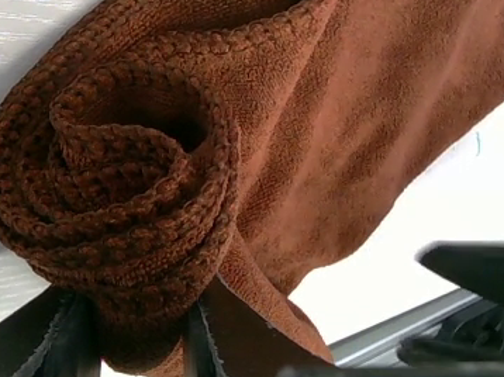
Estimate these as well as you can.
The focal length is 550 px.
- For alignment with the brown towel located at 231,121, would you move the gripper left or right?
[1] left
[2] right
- 2
